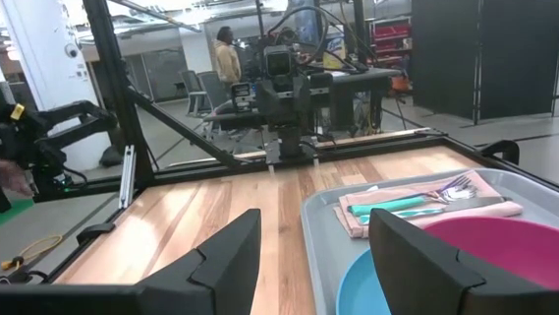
1. How much deeper does point (410, 92) sit in the image than point (528, 39)? No need to be exact. Reply in plain English.
In this image, point (410, 92) is behind point (528, 39) by roughly 1.3m.
2. Is point (316, 81) more in the foreground than point (558, 132)?
yes
3. What's the camera depth reading for point (481, 6)? No need to be exact. Reply in plain English.
From the lens, point (481, 6) is about 3.1m away.
4. Please report the distance between the lens and point (405, 191). No need to be exact. Reply in plain English.
The range from the camera to point (405, 191) is 0.5m.
5. Between point (410, 92) and point (405, 191), how far is it? No need to be exact. Reply in plain English.
Straight-line distance, point (405, 191) to point (410, 92): 4.3m.
